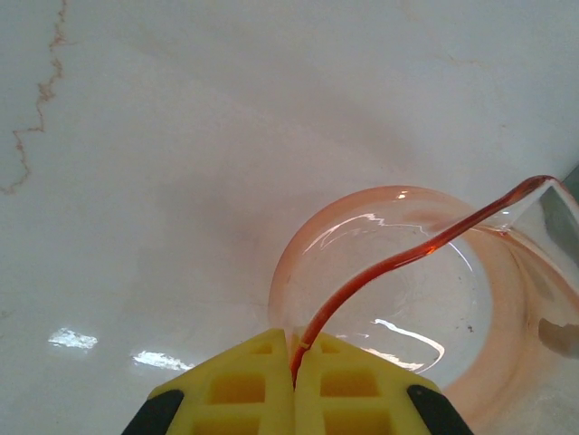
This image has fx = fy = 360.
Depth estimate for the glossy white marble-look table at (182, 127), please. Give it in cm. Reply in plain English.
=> From the lens, the glossy white marble-look table at (182, 127) is about 16.4 centimetres away.
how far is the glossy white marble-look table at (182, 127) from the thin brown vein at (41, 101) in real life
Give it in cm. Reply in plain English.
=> The glossy white marble-look table at (182, 127) lies at a distance from the thin brown vein at (41, 101) of about 5.8 centimetres.
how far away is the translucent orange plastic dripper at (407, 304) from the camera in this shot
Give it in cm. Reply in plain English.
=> Relative to the camera, the translucent orange plastic dripper at (407, 304) sits at a depth of 18.9 centimetres.
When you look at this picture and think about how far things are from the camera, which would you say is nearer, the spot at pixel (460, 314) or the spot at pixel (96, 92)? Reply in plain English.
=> From the camera's viewpoint, the closer of the spot at pixel (460, 314) and the spot at pixel (96, 92) is the spot at pixel (96, 92).
